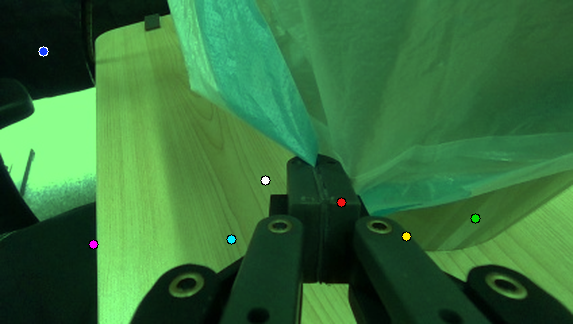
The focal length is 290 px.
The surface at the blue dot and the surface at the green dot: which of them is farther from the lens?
the surface at the blue dot

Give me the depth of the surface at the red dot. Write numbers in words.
eight centimetres

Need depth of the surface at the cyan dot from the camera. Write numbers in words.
nineteen centimetres

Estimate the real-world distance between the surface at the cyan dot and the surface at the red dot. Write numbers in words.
twelve centimetres

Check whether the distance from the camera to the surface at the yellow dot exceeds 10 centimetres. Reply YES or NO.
NO

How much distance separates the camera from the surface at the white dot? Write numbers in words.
twenty-one centimetres

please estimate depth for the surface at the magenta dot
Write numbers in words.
twenty-seven centimetres

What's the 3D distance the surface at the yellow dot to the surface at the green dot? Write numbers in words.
ten centimetres

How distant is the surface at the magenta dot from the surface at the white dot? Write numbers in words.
eighteen centimetres

